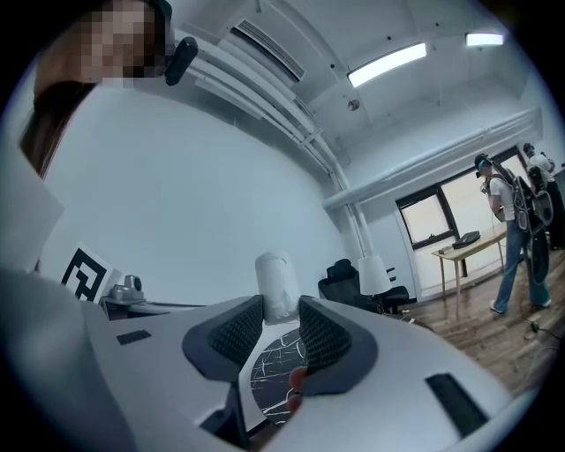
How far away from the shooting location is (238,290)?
2.365 ft

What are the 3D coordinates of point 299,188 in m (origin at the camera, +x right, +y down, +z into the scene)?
(0.244, -0.538, 1.825)

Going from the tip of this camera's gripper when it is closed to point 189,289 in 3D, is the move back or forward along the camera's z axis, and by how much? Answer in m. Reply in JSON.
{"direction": "forward", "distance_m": 0.426}

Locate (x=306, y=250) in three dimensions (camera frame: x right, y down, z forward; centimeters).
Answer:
(26.5, 26.0, 142.2)

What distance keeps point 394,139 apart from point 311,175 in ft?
5.887

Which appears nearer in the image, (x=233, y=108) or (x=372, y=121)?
(x=233, y=108)

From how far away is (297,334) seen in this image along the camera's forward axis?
68.7 cm

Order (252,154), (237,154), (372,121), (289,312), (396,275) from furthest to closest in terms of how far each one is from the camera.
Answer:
1. (372,121)
2. (396,275)
3. (252,154)
4. (237,154)
5. (289,312)

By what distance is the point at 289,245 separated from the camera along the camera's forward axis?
4.003 feet

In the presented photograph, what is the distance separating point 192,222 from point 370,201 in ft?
9.066

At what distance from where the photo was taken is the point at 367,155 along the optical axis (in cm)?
212.9

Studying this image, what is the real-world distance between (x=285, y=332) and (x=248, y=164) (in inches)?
57.33

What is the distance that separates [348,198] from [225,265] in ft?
6.993

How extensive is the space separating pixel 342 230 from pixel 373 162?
143.8 centimetres

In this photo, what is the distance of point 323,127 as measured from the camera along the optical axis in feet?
7.111

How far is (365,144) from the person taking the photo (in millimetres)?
2160

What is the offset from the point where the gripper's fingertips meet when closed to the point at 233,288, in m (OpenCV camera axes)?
(-0.277, 0.306, 0.598)

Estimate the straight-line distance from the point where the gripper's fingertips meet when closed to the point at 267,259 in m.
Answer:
0.026

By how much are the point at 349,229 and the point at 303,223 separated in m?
1.360

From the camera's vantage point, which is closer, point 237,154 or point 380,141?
point 237,154

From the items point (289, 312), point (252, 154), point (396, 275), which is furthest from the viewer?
point (396, 275)

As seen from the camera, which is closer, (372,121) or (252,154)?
(252,154)

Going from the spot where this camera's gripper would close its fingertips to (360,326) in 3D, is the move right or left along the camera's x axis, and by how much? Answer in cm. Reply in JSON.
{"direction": "right", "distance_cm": 4.7}

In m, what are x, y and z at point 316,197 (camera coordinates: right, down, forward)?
(0.587, -0.505, 2.221)

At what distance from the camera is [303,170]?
2170 millimetres

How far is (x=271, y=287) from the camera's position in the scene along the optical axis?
0.105 meters

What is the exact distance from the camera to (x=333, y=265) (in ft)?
6.003
